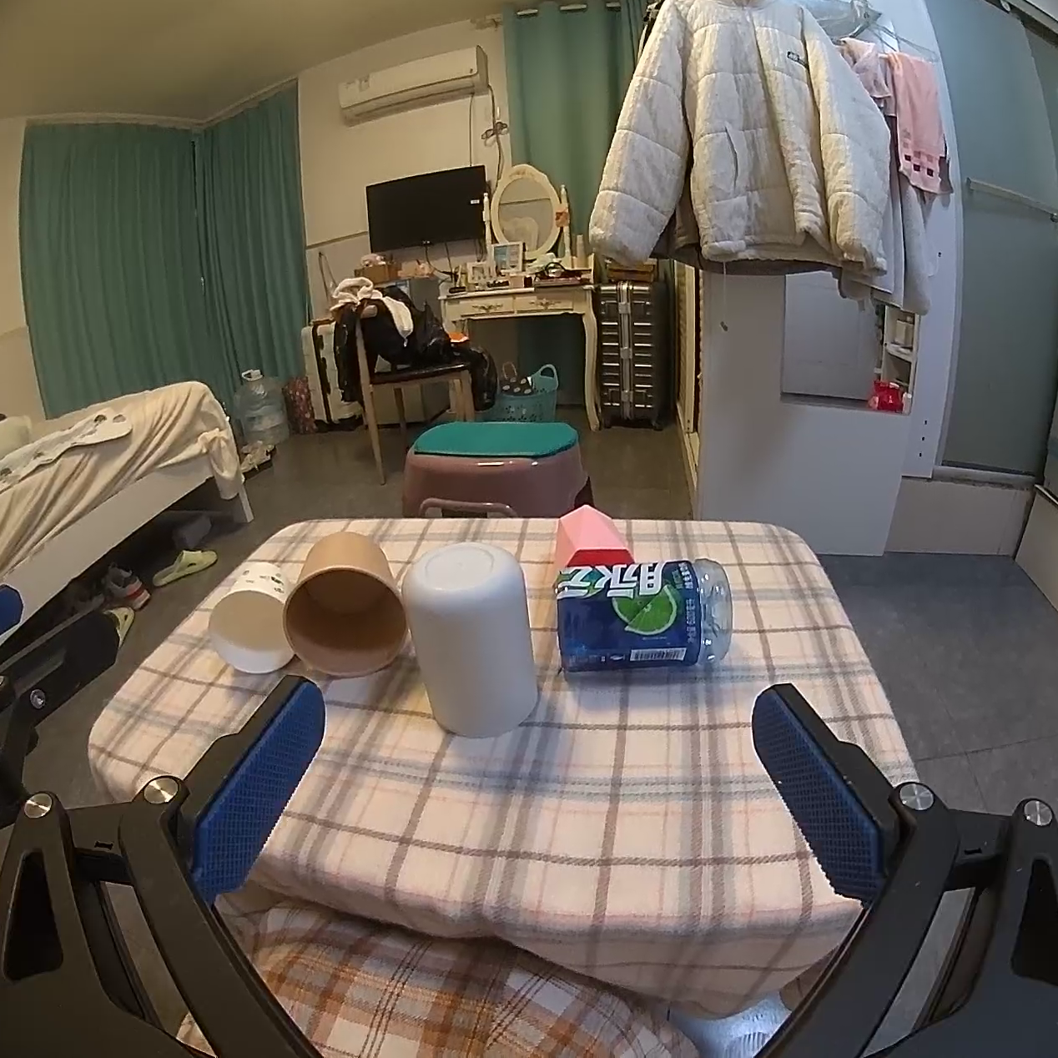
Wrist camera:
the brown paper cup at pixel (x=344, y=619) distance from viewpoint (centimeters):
39.5
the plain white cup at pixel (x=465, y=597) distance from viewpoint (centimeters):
26.1
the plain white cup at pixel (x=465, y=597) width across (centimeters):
6.6
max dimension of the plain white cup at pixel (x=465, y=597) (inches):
4.6
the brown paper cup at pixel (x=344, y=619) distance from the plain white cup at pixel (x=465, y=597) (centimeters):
18.5
